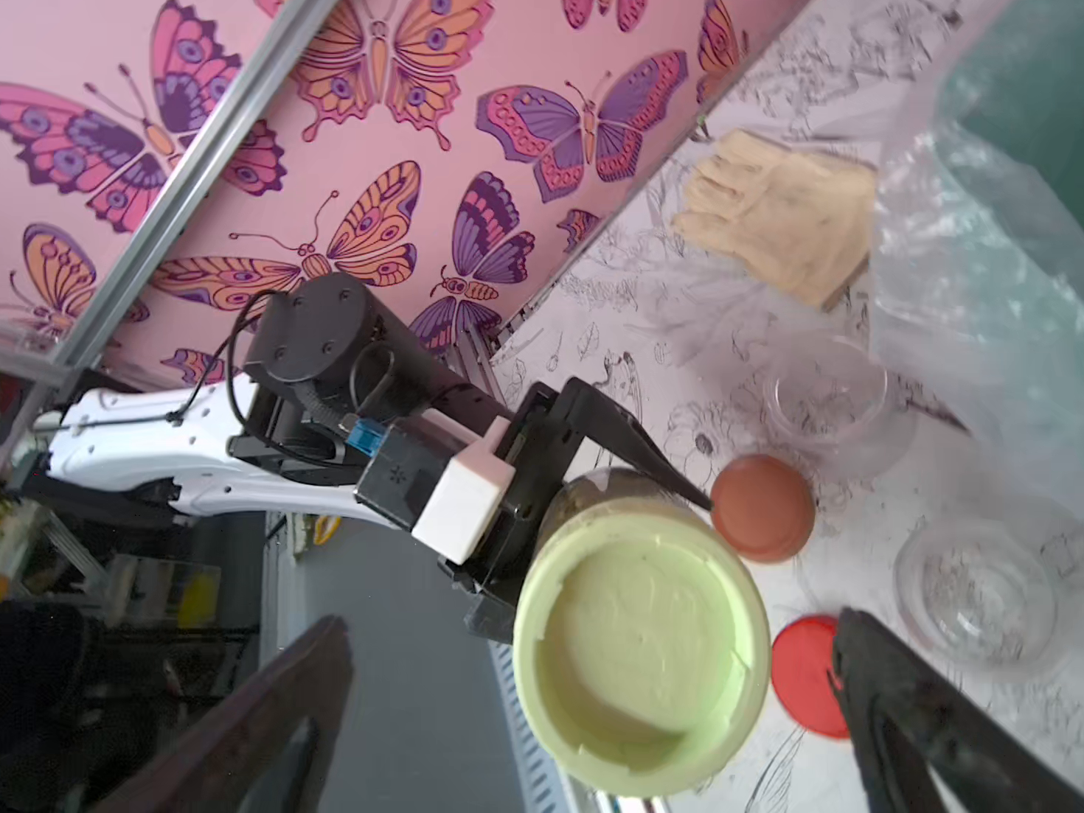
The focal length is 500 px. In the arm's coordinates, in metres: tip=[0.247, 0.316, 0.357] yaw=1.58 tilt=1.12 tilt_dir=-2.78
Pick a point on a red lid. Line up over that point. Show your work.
Red lid: pixel (801, 667)
Going straight down, the gripper lands at: (742, 661)
Offset right in the picture ≈ -0.050 m (measured in the arm's xy plane; from this camera angle, the point appears right of the landing spot)
Offset up in the picture ≈ 0.005 m
Picture right, in the arm's axes = (cos(yaw), sin(yaw)) = (cos(1.58), sin(1.58)) = (-0.009, 1.000)
Picture up, in the arm's axes = (-sin(yaw), cos(yaw)) = (-1.000, -0.009)
Move = offset right × picture right + offset up × picture up = -0.050 × (-0.009, 1.000) + 0.005 × (-1.000, -0.009) = (-0.005, -0.050) m
Goal = tip + move = (0.247, 0.316) + (-0.005, -0.050) = (0.242, 0.266) m
Length of the move = √((-0.005)² + (-0.050)²) = 0.050 m
Lined up before moving (within 0.02 m)? 0.050 ≥ 0.02, so no
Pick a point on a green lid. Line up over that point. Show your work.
Green lid: pixel (638, 623)
Going straight down, the gripper lands at: (742, 661)
Offset right in the picture ≈ -0.028 m
Offset up in the picture ≈ 0.010 m
Picture right, in the arm's axes = (cos(yaw), sin(yaw)) = (cos(1.58), sin(1.58)) = (-0.009, 1.000)
Picture up, in the arm's axes = (-sin(yaw), cos(yaw)) = (-1.000, -0.009)
Move = offset right × picture right + offset up × picture up = -0.028 × (-0.009, 1.000) + 0.010 × (-1.000, -0.009) = (-0.010, -0.028) m
Goal = tip + move = (0.247, 0.316) + (-0.010, -0.028) = (0.237, 0.288) m
Length of the move = √((-0.010)² + (-0.028)²) = 0.030 m
Lined up before moving (within 0.02 m)? 0.030 ≥ 0.02, so no
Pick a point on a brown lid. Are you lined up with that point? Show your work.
Brown lid: pixel (762, 516)
Going straight down, the gripper lands at: (742, 661)
Offset right in the picture ≈ -0.063 m (measured in the arm's xy plane; from this camera angle, the point appears right of the landing spot)
Offset up in the picture ≈ 0.106 m
Picture right, in the arm's axes = (cos(yaw), sin(yaw)) = (cos(1.58), sin(1.58)) = (-0.009, 1.000)
Picture up, in the arm's axes = (-sin(yaw), cos(yaw)) = (-1.000, -0.009)
Move = offset right × picture right + offset up × picture up = -0.063 × (-0.009, 1.000) + 0.106 × (-1.000, -0.009) = (-0.105, -0.064) m
Goal = tip + move = (0.247, 0.316) + (-0.105, -0.064) = (0.142, 0.252) m
Length of the move = √((-0.105)² + (-0.064)²) = 0.123 m
Lined up (within 0.02 m)? 0.123 ≥ 0.02, so no
